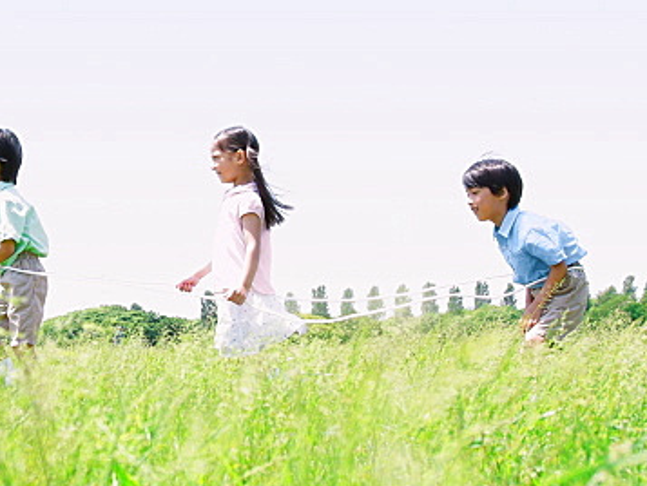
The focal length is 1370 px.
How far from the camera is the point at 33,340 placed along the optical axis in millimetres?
8436

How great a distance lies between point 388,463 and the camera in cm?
325

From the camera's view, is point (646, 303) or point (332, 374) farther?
point (646, 303)

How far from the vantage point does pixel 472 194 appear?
951 cm

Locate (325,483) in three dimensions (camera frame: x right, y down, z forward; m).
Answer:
(0.00, 0.60, 3.49)

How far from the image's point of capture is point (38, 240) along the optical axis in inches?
335

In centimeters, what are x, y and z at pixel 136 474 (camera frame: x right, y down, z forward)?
(-47, 58, 344)

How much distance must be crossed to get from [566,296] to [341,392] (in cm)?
495

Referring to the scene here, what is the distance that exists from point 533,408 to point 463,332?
9.10 ft

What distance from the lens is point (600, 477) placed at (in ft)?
10.7

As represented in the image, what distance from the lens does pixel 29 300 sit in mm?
8451

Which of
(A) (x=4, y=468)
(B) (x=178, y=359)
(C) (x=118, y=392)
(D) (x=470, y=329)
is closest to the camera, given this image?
(A) (x=4, y=468)

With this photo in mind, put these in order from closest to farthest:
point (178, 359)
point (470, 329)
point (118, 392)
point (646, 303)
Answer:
point (118, 392) < point (178, 359) < point (470, 329) < point (646, 303)

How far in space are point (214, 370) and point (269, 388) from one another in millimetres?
691

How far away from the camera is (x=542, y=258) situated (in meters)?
9.28

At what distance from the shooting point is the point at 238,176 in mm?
8410

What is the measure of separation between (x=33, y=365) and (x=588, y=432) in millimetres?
1929

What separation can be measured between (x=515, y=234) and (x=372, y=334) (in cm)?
315

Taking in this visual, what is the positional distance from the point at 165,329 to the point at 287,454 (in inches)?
192

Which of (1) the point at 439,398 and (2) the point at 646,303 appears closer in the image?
(1) the point at 439,398

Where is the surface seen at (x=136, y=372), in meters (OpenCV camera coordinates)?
(-0.74, 0.51, 5.38)

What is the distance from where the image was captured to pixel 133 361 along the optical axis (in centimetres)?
594
